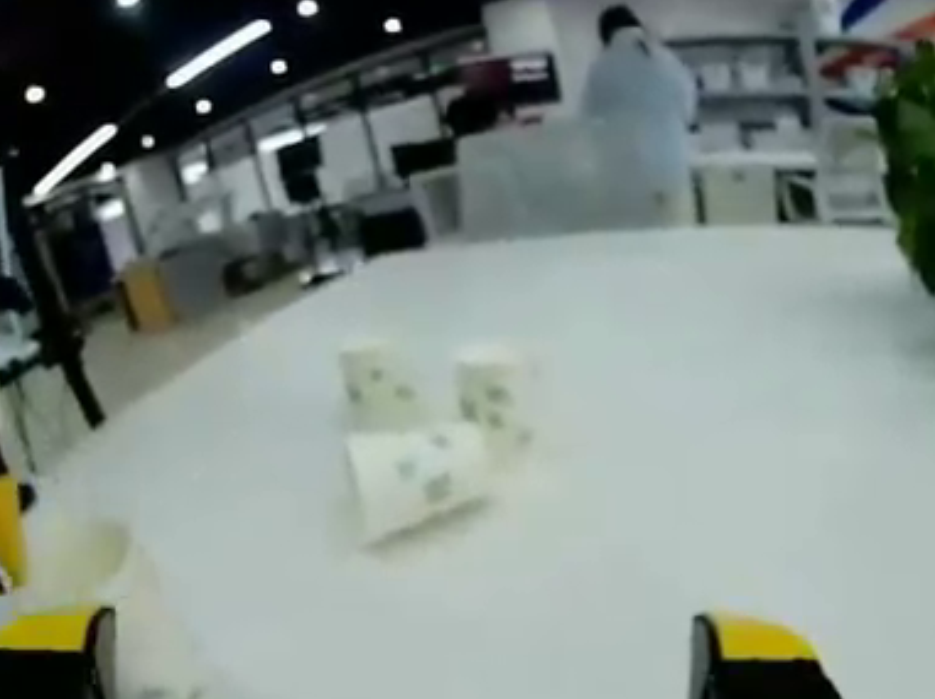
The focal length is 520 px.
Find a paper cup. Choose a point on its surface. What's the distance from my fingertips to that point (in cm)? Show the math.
Where the fingertips would meet: pixel (440, 600), depth ≈ 12.8 cm
Paper cup: pixel (415, 477), depth ≈ 29.7 cm
Forward = object depth − fingertip depth = 29.7 − 12.8 = 16.9 cm
Right of the fingertips ≈ 0.0 cm
Down from the fingertips ≈ -0.4 cm
Total distance = √(forward² + right² + down²) = √(16.9² + 0.0² + (-0.4)²) = 16.9 cm
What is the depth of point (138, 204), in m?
5.161
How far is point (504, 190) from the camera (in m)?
1.120
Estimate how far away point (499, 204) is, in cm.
113.9
